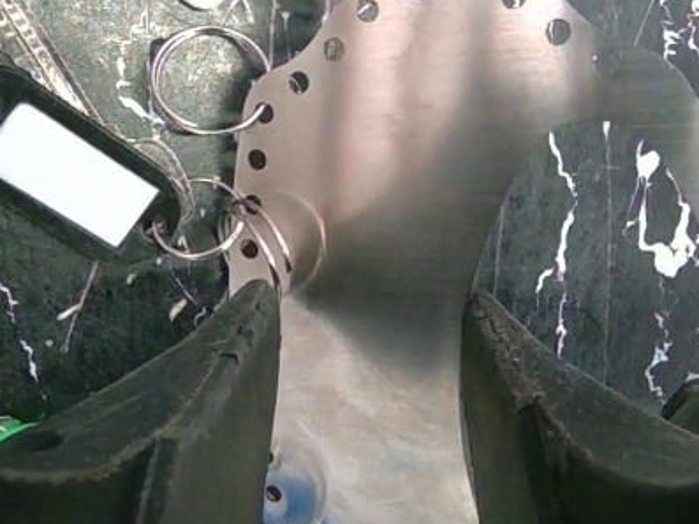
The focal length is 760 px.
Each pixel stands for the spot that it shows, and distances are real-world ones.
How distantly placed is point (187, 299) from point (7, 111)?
0.05 meters

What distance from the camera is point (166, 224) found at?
156mm

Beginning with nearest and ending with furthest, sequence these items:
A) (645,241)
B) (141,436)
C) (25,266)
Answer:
(141,436) < (25,266) < (645,241)

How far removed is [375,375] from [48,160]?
7.7 centimetres

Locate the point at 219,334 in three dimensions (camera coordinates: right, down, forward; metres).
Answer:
(-0.019, 0.011, 0.115)

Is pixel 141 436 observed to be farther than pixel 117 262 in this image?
No

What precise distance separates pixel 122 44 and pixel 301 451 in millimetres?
92

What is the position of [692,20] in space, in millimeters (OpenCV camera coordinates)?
(96, -68, 204)

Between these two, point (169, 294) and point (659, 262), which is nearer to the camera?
point (169, 294)

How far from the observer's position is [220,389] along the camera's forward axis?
0.09 metres

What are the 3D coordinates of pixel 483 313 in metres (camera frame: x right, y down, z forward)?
(0.022, 0.008, 0.125)

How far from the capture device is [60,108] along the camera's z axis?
0.468 feet

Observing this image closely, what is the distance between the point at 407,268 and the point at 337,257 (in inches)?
0.59

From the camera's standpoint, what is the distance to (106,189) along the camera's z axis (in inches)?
5.87

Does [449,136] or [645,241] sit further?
[645,241]

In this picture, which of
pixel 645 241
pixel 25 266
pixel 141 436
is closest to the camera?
pixel 141 436

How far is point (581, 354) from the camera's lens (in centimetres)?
21.1

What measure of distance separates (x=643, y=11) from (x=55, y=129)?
0.15 metres

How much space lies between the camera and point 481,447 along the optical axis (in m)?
0.11

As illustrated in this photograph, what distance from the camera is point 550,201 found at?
7.71 inches

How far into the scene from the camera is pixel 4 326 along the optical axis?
14.8cm

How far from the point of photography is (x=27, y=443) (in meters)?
0.08

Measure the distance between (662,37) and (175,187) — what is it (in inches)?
5.41
